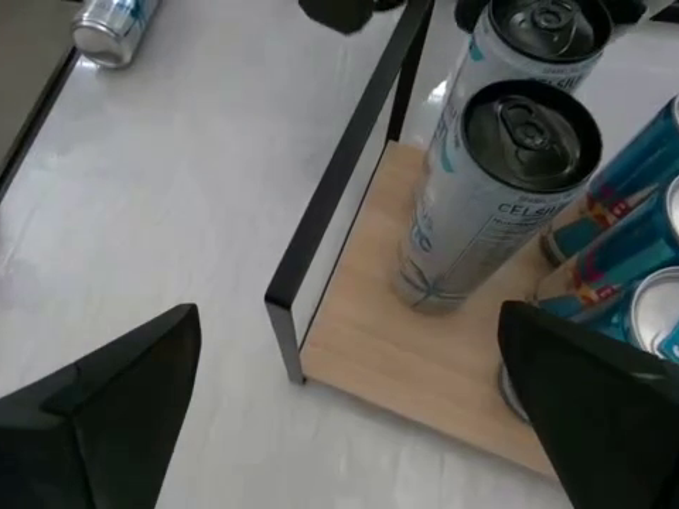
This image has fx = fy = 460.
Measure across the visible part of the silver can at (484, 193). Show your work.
Real span ≈ 5.4 cm
Edges: (439, 144), (527, 238)
Span in pixels = √((527 − 439)² + (238 − 144)²) = 129 px
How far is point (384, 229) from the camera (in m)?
0.33
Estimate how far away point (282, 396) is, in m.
0.33
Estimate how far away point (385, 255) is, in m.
0.33
